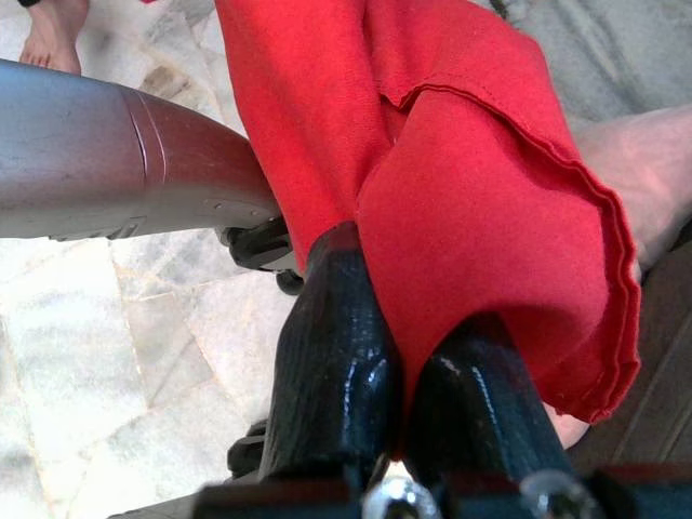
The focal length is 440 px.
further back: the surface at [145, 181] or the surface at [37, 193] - the surface at [145, 181]
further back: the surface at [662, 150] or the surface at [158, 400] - the surface at [158, 400]
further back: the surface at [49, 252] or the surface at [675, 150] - the surface at [49, 252]
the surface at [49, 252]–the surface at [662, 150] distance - 1.08m
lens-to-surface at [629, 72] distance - 0.80m
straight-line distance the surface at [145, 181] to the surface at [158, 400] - 0.68m
